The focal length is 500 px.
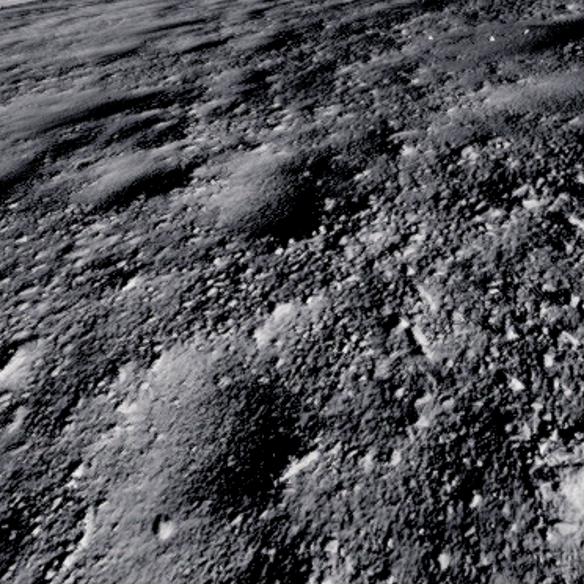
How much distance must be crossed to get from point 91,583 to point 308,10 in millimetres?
8142

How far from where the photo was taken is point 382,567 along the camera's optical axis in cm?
126

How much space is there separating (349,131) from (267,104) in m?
1.02

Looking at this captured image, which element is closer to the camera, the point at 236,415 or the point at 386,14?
the point at 236,415

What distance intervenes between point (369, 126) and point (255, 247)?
4.99ft

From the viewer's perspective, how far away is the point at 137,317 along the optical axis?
6.72ft

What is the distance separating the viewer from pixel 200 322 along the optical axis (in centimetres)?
199

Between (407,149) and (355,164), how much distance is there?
328mm

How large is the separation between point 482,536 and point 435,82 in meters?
3.44

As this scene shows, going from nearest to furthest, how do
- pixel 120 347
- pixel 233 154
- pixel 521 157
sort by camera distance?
1. pixel 120 347
2. pixel 521 157
3. pixel 233 154

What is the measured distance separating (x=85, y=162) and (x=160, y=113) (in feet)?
3.26

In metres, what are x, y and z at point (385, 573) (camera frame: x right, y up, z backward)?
(0.22, -0.66, -1.24)

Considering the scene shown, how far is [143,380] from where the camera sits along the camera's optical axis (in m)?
1.78

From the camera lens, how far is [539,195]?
2.38 m

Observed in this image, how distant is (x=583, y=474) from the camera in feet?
4.47

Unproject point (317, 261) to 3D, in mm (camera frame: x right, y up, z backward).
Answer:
(111, 143, -2215)

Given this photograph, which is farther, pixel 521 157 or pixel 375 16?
pixel 375 16

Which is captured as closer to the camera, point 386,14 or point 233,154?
point 233,154

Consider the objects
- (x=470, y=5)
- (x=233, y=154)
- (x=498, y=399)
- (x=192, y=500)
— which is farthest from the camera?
(x=470, y=5)

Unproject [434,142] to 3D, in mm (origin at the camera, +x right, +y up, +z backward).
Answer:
(851, 911, -2988)

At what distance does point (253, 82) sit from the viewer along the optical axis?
462 centimetres

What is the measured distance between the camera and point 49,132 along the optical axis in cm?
411

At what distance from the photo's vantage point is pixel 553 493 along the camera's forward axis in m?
1.34
